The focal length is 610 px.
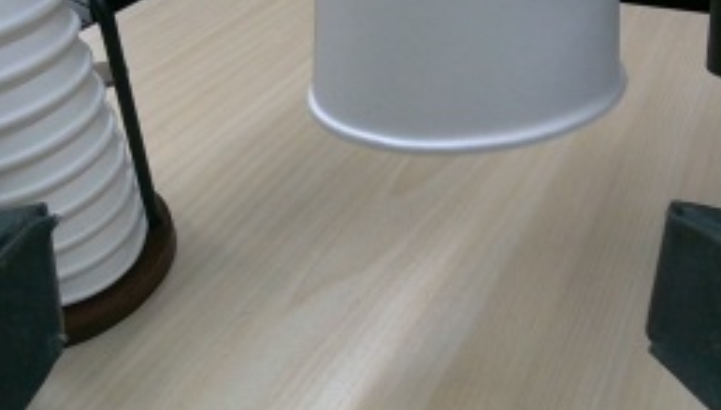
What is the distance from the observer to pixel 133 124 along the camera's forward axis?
248 millimetres

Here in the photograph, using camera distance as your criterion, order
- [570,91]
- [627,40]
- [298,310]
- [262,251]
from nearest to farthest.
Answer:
[570,91] < [298,310] < [262,251] < [627,40]

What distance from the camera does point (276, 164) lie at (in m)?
0.334

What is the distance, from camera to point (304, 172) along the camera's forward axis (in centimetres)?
32.7

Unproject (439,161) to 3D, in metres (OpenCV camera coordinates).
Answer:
(0.041, -0.023, 0.329)

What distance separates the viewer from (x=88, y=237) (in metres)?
0.232

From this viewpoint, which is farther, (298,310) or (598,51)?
(298,310)

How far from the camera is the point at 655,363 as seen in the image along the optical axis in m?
0.231

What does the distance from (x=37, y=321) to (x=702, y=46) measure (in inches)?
17.23

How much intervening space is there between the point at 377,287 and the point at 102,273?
115mm

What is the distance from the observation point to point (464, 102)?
0.142 metres

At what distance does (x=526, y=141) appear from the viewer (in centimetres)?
14.8

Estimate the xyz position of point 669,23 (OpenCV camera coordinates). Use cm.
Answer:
(21.3, -12.6, 43.7)

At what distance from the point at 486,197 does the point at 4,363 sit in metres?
0.255

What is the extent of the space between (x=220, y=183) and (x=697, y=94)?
0.278m

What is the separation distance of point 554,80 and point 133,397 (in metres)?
0.183

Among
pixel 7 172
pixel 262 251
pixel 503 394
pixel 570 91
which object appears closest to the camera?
pixel 570 91

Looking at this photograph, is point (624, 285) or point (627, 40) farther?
point (627, 40)

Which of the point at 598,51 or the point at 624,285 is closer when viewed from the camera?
the point at 598,51

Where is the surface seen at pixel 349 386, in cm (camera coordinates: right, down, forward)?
(-0.5, 6.6, 22.7)

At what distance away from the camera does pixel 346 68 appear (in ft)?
0.498

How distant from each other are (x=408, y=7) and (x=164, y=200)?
0.643ft

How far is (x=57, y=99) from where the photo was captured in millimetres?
203
